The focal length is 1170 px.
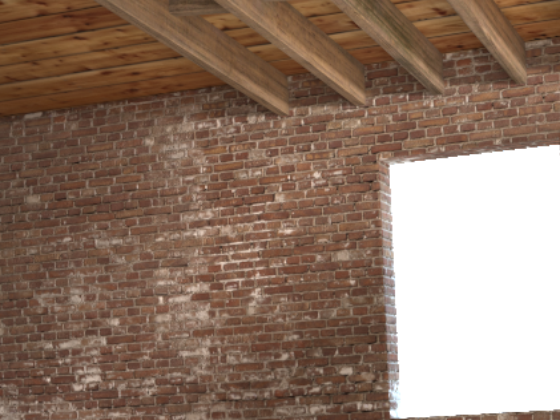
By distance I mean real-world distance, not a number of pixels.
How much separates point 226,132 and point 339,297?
1525 mm

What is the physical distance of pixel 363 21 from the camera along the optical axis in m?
6.86

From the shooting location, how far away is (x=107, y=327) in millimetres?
9010

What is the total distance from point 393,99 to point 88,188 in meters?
2.50

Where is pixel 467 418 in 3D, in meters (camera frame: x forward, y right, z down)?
(7.70, 1.24, 1.39)

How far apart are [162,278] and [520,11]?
330cm

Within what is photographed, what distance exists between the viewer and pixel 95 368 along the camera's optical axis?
900 cm

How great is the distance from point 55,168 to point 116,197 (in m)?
0.59

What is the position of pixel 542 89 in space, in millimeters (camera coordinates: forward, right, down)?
(7804, 1748, -817)

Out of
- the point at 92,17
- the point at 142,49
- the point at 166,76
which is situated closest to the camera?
the point at 92,17

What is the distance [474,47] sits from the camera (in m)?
8.00

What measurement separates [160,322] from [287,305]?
103 centimetres

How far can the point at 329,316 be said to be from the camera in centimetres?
824

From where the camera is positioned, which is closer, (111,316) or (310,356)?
(310,356)

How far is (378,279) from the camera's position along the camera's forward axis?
26.6 ft

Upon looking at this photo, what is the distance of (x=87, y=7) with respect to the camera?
24.5 feet

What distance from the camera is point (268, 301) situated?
27.8ft

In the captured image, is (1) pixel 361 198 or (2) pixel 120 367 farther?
(2) pixel 120 367

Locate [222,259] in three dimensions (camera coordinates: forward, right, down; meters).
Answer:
(8.66, -0.40, 0.36)

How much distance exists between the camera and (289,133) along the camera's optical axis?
8576mm

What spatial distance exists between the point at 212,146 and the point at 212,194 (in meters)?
0.35

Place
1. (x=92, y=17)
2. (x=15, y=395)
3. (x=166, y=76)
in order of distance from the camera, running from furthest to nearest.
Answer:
(x=15, y=395), (x=166, y=76), (x=92, y=17)

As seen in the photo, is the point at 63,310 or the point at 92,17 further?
the point at 63,310
